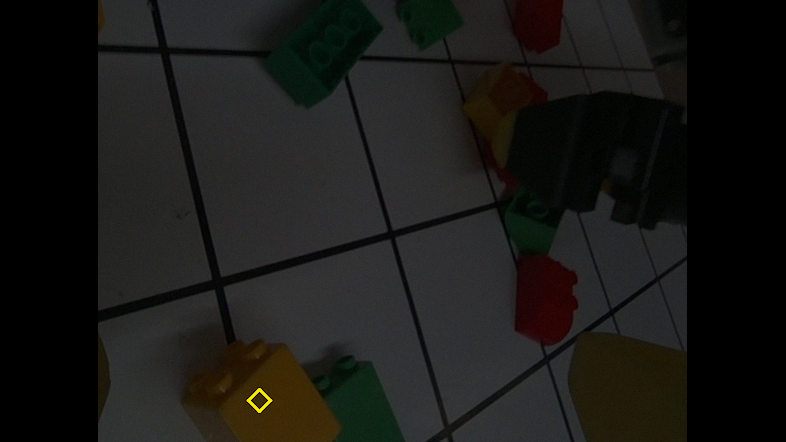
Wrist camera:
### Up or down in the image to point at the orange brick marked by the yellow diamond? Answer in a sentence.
Shift down.

